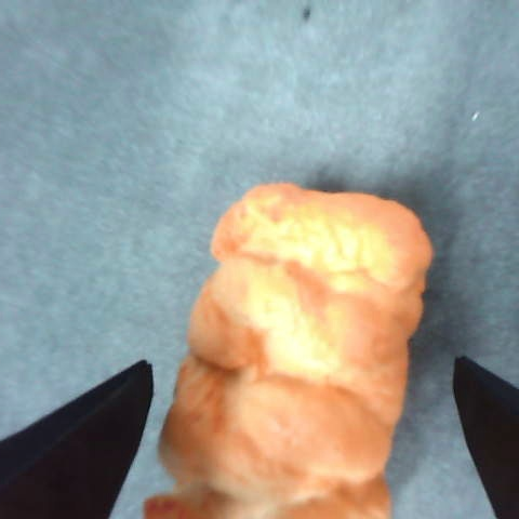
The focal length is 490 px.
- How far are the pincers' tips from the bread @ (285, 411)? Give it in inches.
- 0.8 inches.
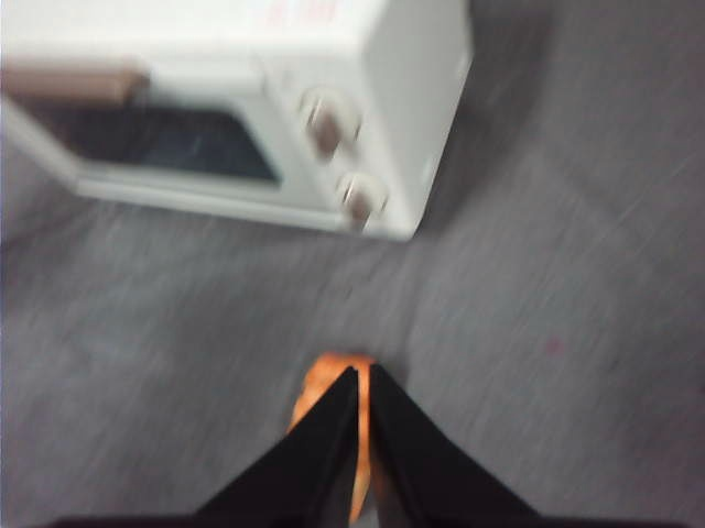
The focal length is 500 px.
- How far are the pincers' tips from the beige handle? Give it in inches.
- 10.5 inches.
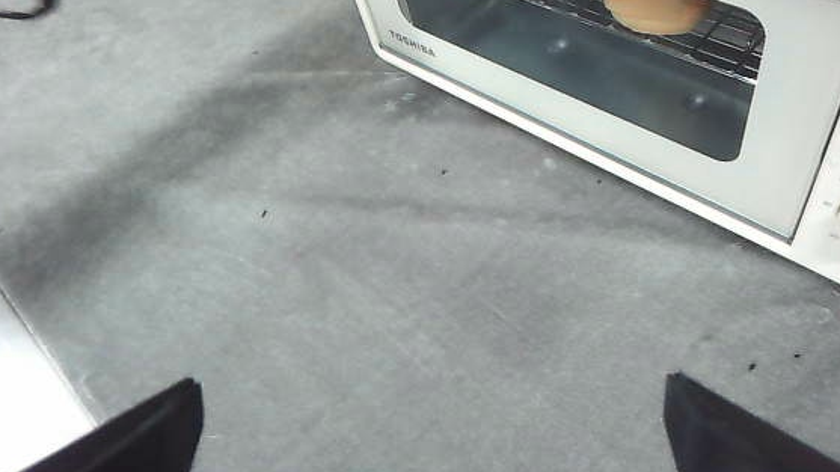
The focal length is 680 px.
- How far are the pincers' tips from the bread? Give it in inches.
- 9.8 inches.
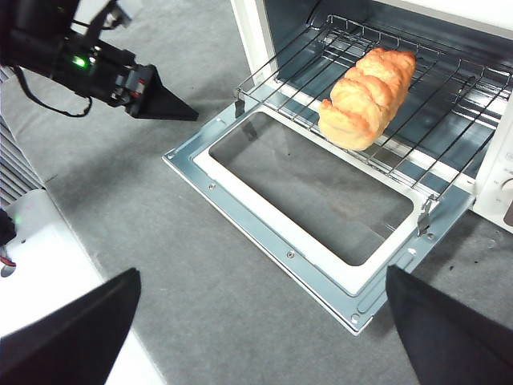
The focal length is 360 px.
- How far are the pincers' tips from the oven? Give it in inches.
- 11.1 inches.
